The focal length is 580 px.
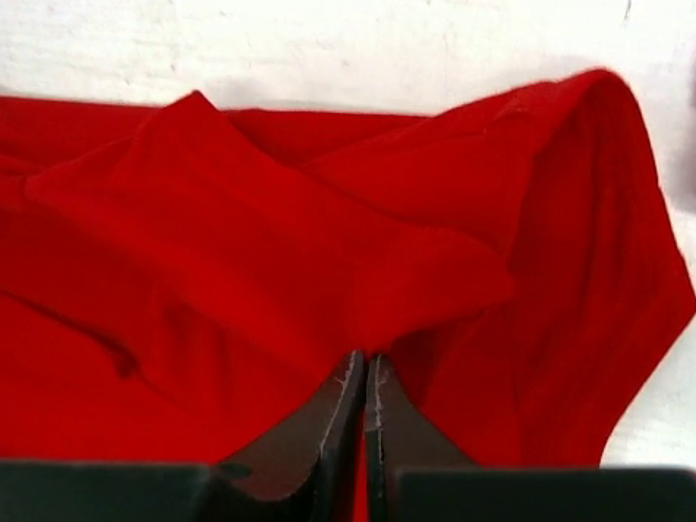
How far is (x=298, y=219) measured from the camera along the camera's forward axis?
241 millimetres

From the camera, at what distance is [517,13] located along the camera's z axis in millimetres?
235

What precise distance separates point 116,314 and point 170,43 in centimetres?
13.0

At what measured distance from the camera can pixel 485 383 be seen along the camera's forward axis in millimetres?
218

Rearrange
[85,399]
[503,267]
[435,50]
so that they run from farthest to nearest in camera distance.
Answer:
[85,399] > [435,50] > [503,267]

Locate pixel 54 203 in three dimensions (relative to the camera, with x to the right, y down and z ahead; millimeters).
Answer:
(-125, -24, 257)

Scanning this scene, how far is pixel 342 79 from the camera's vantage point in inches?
10.11

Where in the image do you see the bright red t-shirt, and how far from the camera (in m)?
(214,236), 0.248 m

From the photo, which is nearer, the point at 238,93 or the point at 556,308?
the point at 556,308

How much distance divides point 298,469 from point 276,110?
0.21 meters

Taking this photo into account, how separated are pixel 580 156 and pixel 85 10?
241mm

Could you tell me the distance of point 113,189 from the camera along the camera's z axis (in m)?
0.26

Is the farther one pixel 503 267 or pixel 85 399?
pixel 85 399

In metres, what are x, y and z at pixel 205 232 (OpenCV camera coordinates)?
(-0.060, -0.012, 0.250)

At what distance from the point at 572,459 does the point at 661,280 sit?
0.08 meters

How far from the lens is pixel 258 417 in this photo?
0.828 feet

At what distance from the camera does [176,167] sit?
25.4cm

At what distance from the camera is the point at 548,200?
22.6 centimetres
